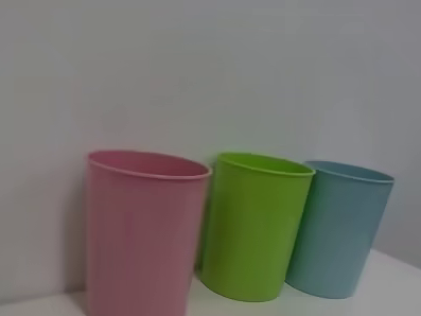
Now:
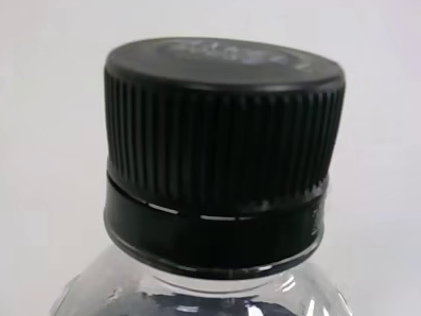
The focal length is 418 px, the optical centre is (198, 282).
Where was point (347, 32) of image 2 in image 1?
out of view
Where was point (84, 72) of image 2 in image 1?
out of view
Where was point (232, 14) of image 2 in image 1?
out of view
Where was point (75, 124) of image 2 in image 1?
out of view
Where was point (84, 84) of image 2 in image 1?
out of view
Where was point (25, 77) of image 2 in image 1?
out of view
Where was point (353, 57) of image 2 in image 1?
out of view
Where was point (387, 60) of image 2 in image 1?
out of view
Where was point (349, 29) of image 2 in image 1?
out of view
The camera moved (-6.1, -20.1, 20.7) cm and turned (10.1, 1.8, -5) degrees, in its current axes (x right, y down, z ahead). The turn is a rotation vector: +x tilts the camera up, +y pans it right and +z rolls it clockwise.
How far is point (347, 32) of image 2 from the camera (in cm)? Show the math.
Same point in image 1: out of view, so can't triangulate
Estimated depth ≈ 44.3 cm
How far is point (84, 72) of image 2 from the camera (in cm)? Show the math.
Same point in image 1: out of view, so can't triangulate
Estimated depth ≈ 30.4 cm
